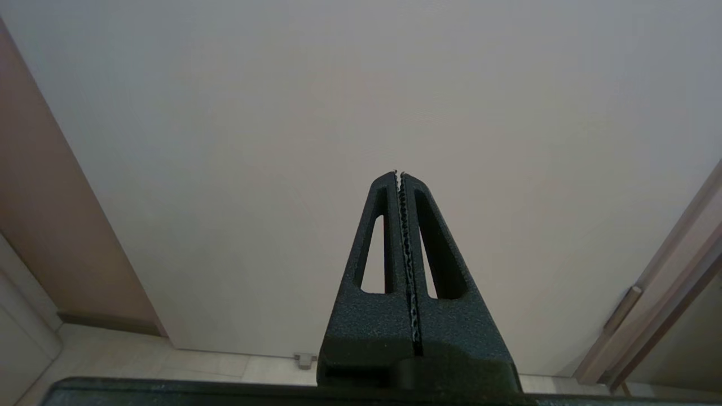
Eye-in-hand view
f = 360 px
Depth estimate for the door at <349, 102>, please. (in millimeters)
about 465 mm
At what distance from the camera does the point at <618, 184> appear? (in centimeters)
about 49.9 cm
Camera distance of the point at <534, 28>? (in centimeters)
about 38.9 cm
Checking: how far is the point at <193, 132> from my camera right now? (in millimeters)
about 518 mm
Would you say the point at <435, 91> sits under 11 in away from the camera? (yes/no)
no
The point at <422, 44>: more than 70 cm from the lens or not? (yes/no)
no
